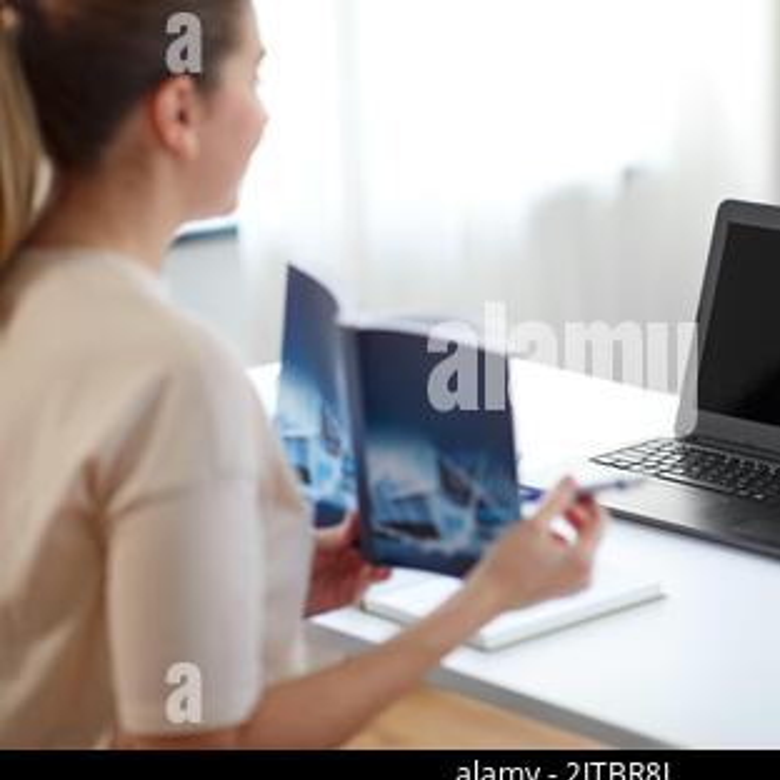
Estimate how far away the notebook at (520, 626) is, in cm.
259.5
